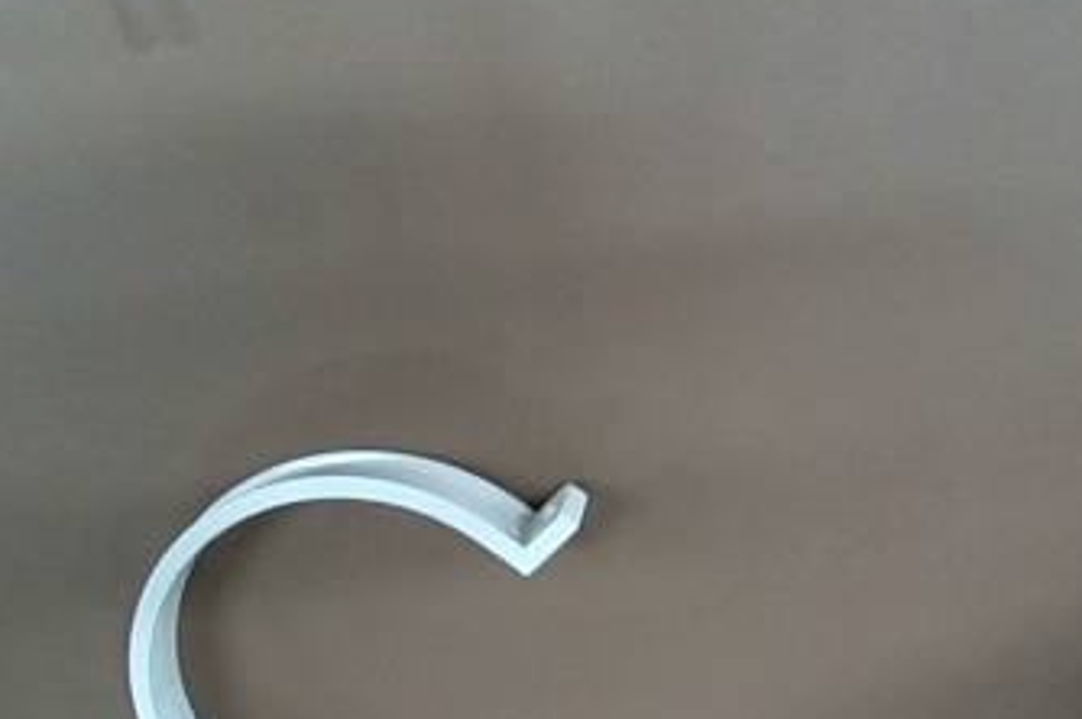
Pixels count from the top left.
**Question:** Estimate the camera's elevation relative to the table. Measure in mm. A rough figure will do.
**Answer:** 379mm.

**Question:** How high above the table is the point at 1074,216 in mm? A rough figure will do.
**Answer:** 0mm.

